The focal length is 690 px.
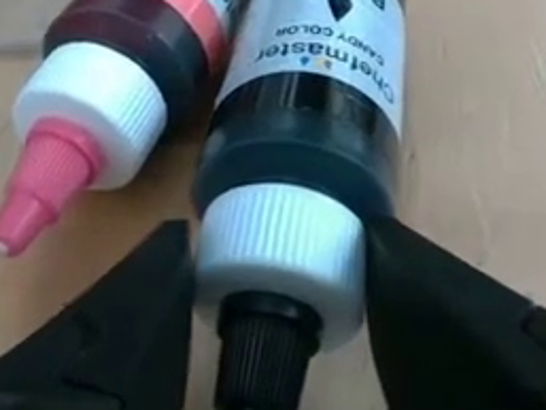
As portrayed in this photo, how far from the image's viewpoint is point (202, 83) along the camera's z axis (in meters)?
0.14

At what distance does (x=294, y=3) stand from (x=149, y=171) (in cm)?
4.7

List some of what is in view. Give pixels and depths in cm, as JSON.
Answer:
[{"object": "black food-colour bottle", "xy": [296, 100], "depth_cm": 11.1}, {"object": "red food-colour bottle", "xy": [147, 5], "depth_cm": 13.3}]

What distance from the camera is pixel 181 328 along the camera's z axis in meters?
0.09

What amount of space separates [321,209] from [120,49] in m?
0.05

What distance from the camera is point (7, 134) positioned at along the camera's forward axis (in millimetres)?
155

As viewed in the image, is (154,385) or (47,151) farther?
(47,151)

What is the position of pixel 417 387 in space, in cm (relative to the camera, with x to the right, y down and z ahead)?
(1.8, 2.2, 8.9)

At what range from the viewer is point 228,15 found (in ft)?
0.48

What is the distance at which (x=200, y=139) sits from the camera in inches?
5.98

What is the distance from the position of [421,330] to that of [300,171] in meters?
0.03

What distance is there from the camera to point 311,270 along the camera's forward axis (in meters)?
0.10

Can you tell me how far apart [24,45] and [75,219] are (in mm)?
63

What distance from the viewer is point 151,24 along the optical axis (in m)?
0.13

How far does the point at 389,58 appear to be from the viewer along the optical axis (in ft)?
0.41

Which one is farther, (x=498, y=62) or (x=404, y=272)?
(x=498, y=62)

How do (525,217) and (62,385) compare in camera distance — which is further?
(525,217)

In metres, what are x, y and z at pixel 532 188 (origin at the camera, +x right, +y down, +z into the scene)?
(0.052, -0.004, 0.144)
